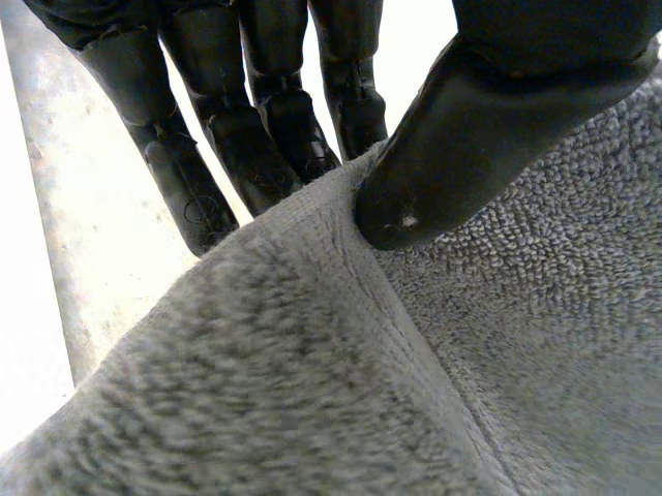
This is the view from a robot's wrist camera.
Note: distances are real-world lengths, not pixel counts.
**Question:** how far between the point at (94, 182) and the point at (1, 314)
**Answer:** 21.4 cm

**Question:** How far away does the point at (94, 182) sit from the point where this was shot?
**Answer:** 59.1 cm

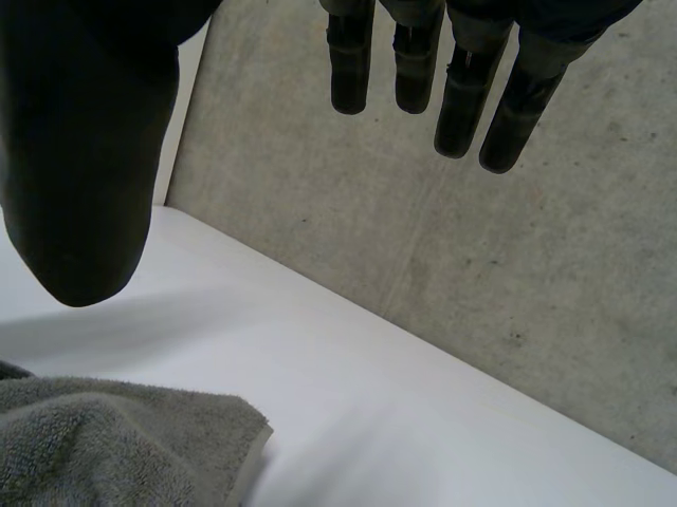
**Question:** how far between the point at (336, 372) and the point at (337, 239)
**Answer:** 31.3 cm

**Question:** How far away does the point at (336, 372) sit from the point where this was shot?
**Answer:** 50.8 cm

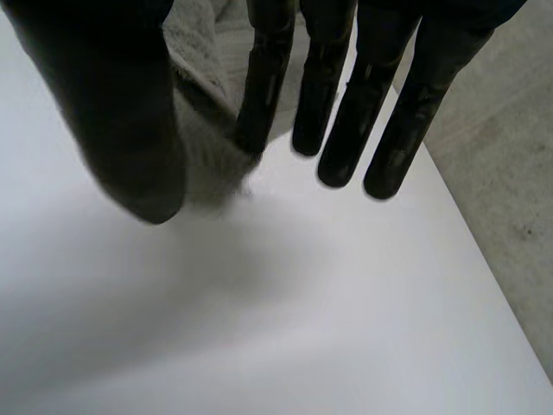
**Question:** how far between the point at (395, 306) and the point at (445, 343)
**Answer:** 8.7 cm

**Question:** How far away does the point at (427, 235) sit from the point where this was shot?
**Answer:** 46.0 cm

